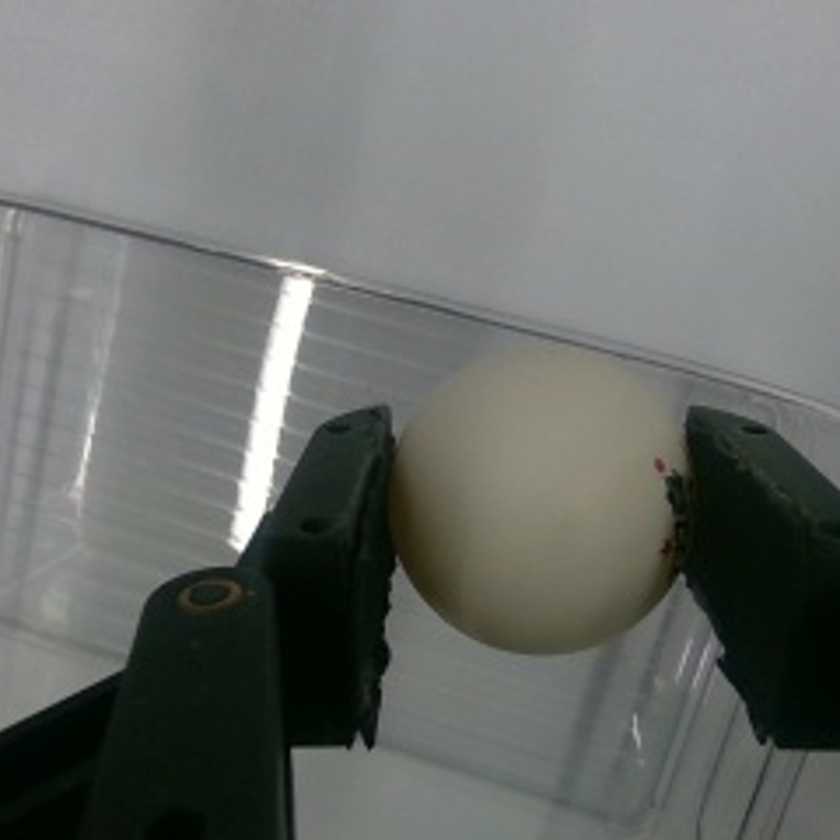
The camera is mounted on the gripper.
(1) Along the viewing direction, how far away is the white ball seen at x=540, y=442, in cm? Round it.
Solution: 8 cm.
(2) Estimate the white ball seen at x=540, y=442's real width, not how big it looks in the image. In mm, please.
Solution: 30 mm.
